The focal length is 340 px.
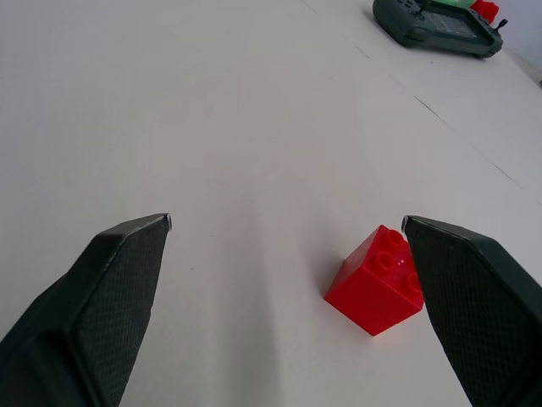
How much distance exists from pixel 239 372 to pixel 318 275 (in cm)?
6.3

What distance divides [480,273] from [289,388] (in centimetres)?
10.0

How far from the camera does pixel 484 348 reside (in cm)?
6.4

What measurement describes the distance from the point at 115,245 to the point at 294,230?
12.9cm

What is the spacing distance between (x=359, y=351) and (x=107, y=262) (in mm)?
131

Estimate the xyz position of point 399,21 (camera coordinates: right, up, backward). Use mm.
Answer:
(164, 224, -417)

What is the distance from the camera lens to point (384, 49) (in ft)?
1.329

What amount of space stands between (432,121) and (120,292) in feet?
1.119

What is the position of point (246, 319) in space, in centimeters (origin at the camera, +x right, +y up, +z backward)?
(-0.9, -5.2, -14.9)

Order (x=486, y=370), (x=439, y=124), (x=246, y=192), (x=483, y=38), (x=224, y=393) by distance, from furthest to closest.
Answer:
(x=483, y=38) → (x=439, y=124) → (x=246, y=192) → (x=224, y=393) → (x=486, y=370)

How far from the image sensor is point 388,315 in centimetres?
15.0

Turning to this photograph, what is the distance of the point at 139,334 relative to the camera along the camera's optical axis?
0.250 ft

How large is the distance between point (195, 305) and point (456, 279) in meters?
0.106

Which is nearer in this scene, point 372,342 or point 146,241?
point 146,241

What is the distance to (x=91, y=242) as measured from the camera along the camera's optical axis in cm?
7.1

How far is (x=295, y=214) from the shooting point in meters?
0.197

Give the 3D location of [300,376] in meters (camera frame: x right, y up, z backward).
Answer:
(0.014, -0.074, -0.141)

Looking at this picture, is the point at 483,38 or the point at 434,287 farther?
the point at 483,38

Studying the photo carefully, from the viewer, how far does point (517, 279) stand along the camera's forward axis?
0.061 metres

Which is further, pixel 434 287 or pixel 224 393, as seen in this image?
pixel 224 393

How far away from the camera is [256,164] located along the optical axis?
21.2 centimetres

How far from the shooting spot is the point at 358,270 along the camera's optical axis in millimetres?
144

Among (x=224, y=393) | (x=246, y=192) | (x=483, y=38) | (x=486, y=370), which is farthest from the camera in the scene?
(x=483, y=38)
